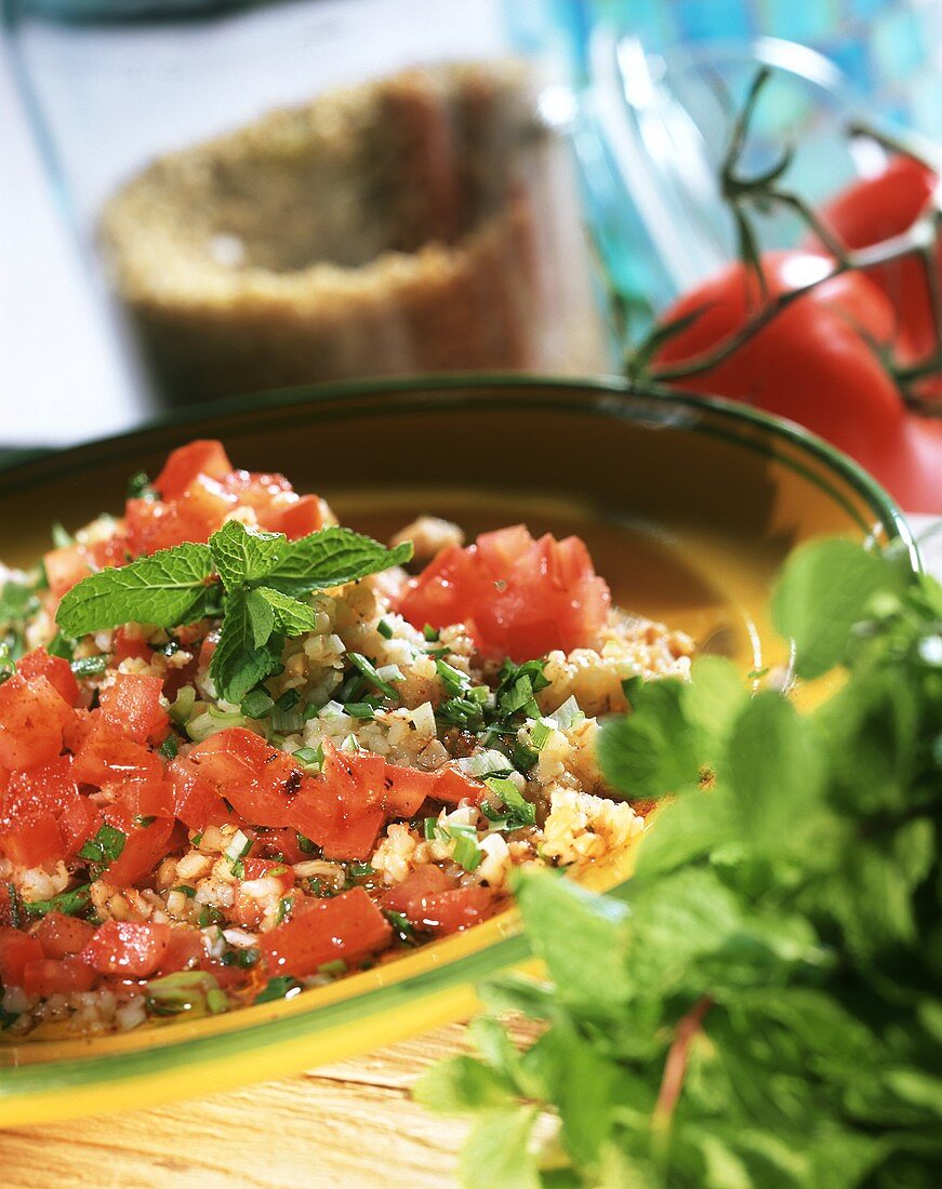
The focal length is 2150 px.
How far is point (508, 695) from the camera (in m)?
0.443
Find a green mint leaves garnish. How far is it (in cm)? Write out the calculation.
Pixel: (243, 585)
Opposite edges: (56, 618), (408, 559)
Apparent size = √((408 - 56)² + (618 - 559)²) = 357 px
Actual size ≈ 7.2 cm
Depth = focal length × actual size / apparent size = 2150 × 7.2 / 357 = 43.4 cm
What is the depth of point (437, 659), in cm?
44.6
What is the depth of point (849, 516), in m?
0.475
